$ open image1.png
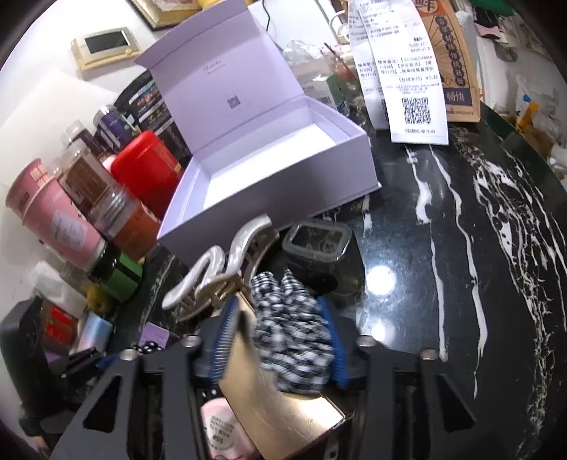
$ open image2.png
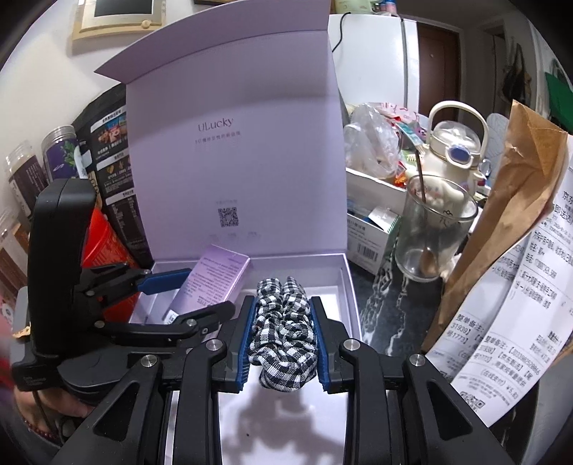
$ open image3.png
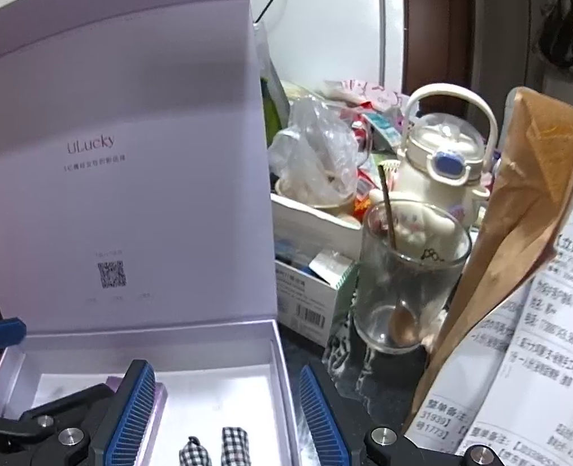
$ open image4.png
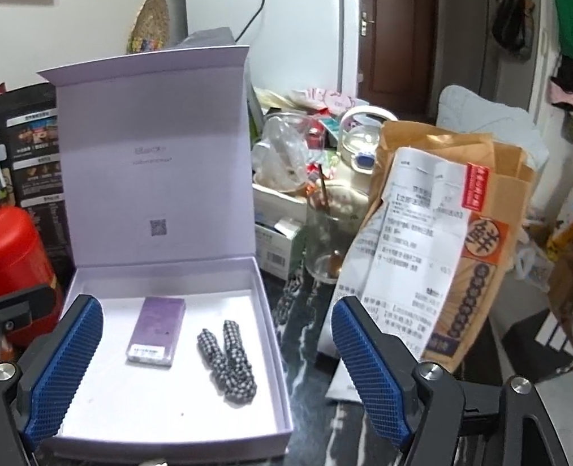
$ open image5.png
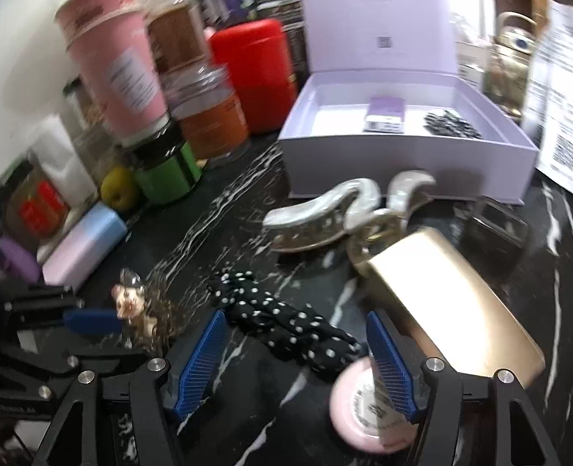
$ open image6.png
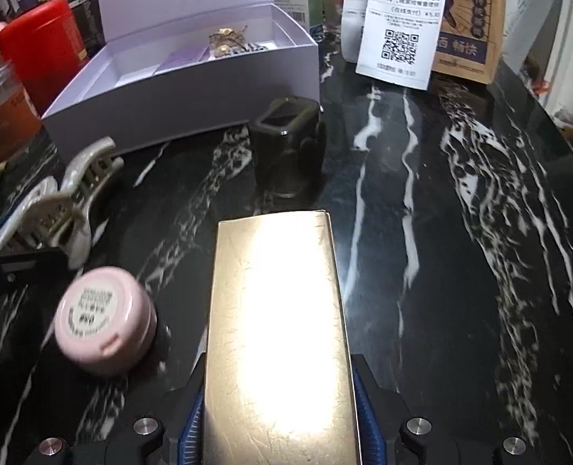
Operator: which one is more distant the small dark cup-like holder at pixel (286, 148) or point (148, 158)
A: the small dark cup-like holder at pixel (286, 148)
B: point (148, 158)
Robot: B
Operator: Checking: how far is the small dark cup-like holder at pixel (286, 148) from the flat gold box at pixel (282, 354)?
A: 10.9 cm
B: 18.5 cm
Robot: A
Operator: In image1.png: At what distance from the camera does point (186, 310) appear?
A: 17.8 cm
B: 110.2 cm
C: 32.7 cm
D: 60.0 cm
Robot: A
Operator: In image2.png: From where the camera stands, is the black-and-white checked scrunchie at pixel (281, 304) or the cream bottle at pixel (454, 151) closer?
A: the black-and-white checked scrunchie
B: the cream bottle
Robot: A
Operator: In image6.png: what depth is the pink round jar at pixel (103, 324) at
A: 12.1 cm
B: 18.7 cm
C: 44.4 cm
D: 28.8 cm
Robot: A
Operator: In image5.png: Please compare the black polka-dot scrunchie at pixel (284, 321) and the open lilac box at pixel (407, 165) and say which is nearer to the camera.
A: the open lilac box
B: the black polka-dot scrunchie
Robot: B
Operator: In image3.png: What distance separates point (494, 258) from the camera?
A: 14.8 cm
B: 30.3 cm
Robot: A
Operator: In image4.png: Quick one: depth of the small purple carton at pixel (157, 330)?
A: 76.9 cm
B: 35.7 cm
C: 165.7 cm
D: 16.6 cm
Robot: B
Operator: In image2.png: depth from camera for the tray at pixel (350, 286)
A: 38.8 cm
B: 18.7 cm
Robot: B
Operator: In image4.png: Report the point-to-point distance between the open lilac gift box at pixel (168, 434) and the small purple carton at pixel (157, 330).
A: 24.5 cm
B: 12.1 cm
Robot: B
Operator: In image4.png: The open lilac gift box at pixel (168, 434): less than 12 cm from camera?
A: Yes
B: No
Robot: B
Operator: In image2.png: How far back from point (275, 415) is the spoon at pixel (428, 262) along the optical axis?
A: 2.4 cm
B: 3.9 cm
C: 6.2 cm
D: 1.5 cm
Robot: C
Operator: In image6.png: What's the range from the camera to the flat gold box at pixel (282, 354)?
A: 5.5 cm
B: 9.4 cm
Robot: B
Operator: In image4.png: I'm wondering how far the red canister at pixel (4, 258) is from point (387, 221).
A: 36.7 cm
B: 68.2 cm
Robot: A
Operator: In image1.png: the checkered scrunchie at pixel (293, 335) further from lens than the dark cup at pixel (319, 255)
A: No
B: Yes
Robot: A
